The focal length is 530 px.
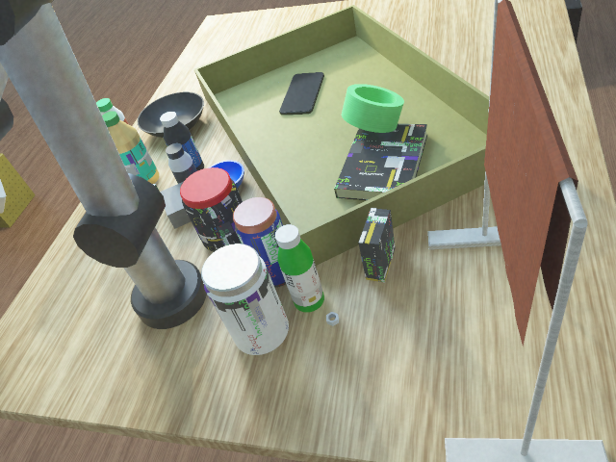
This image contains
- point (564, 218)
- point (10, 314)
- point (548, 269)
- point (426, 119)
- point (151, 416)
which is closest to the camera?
point (564, 218)

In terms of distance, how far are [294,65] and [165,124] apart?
0.410 meters

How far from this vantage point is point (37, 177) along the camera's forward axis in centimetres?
260.3

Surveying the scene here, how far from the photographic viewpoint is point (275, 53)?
120.9 centimetres

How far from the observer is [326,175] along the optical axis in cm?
93.6

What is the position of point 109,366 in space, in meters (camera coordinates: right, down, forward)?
(-0.284, 0.193, 0.752)

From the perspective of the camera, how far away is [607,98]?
2.147 metres

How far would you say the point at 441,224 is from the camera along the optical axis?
0.808 m

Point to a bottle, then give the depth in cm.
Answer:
[131,148], 96.1 cm

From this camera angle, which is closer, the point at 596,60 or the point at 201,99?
the point at 201,99

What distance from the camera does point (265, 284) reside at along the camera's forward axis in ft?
2.095

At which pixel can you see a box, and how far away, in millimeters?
(377,244), 697 millimeters

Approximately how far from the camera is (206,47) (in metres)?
1.392

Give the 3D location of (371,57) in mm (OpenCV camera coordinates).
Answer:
(142, -391, 1183)

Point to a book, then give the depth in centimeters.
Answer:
(381, 162), 89.6 centimeters

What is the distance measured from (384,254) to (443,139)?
1.040 ft

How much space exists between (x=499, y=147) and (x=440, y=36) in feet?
2.508

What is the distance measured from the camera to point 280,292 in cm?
78.1

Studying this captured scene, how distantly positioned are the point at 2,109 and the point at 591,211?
799 millimetres

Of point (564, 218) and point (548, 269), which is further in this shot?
point (548, 269)
